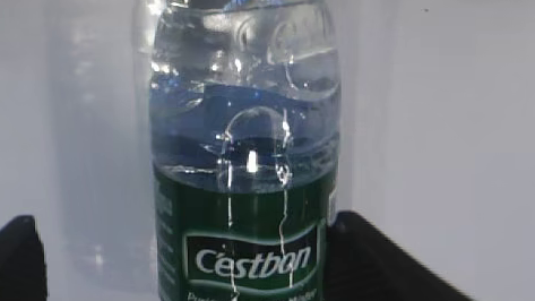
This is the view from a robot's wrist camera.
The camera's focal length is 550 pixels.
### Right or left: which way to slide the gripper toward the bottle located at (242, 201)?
right

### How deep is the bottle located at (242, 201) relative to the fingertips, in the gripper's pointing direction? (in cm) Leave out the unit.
3.4

